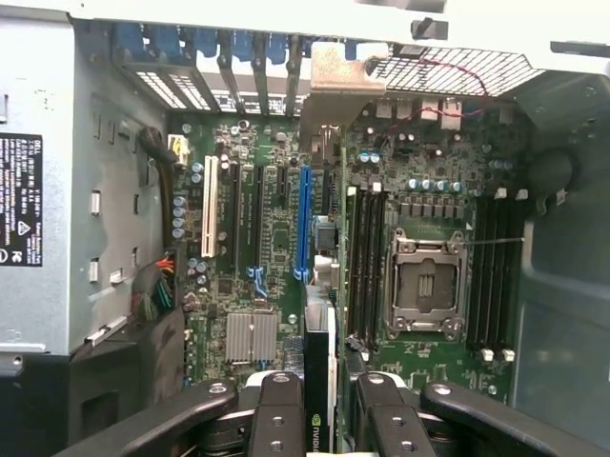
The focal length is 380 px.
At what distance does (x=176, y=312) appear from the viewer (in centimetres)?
29.6

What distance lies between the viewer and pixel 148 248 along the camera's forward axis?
0.296 meters

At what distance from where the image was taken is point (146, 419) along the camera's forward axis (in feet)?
0.278

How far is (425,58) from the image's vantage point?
0.225m

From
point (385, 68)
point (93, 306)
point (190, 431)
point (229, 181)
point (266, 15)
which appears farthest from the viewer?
point (229, 181)

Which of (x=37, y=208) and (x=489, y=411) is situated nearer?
(x=489, y=411)

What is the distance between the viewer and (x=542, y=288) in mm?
324

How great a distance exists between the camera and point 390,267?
335 mm

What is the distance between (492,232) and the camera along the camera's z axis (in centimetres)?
34.6

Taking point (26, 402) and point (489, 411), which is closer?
point (489, 411)

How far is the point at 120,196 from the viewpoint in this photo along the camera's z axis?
0.242 meters

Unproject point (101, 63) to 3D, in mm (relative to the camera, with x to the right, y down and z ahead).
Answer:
(-113, -94, 206)

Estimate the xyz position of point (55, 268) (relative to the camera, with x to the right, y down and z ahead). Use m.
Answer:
(-0.123, 0.017, 0.184)

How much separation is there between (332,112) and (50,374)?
184mm

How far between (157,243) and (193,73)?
0.149 metres

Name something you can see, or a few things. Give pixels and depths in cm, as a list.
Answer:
- single gpu (319, 380): 12.2 cm

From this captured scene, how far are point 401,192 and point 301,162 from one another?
0.095 m

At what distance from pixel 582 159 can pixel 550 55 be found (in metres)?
0.118
